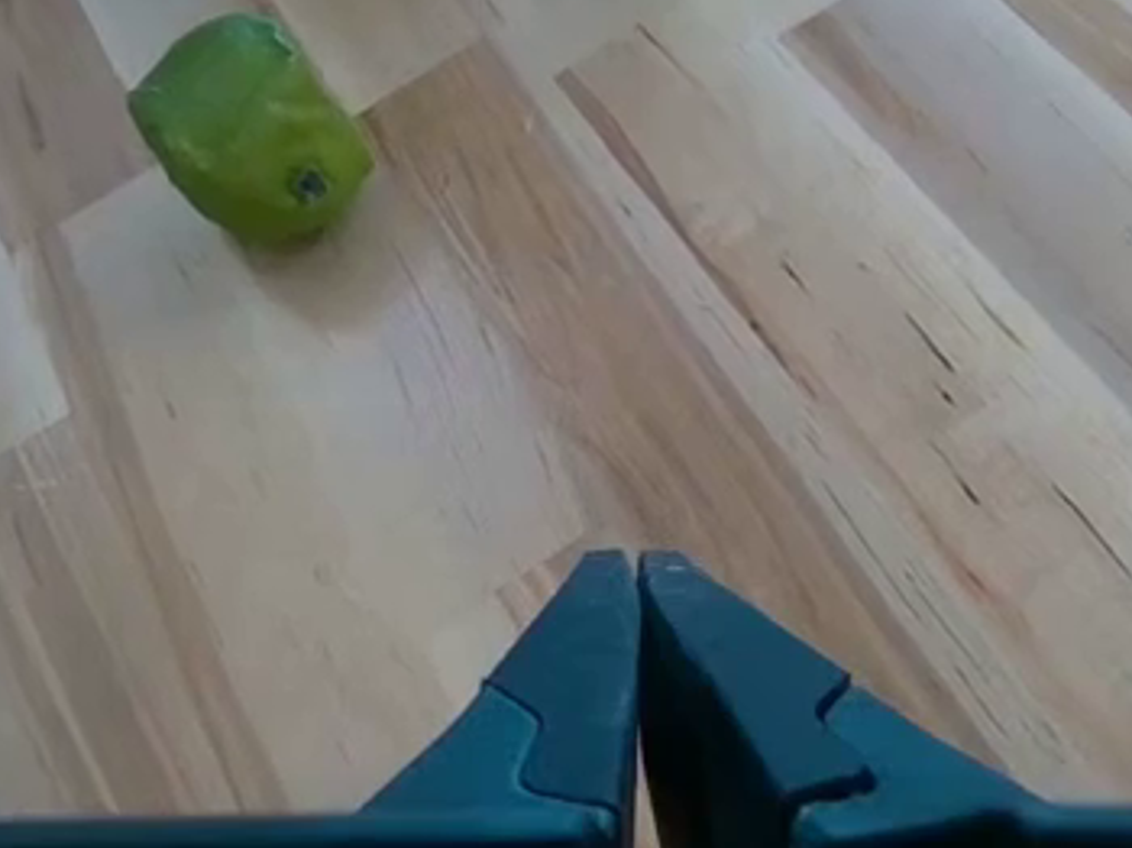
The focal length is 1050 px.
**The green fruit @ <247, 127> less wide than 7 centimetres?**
Yes

